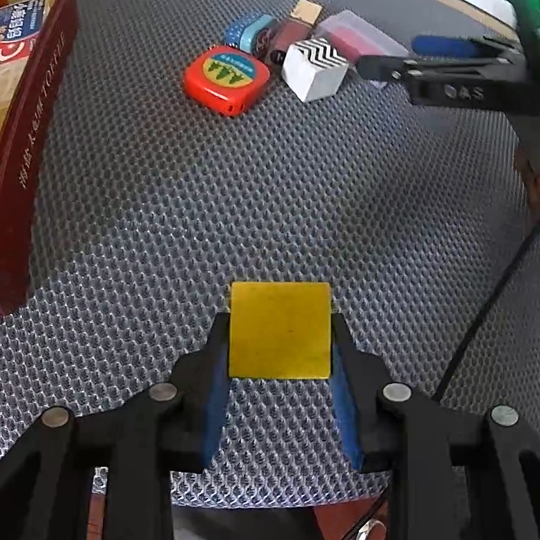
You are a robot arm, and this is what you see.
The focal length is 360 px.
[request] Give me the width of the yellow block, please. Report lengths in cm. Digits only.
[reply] 2.9
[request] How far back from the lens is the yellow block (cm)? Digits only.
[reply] 10.1
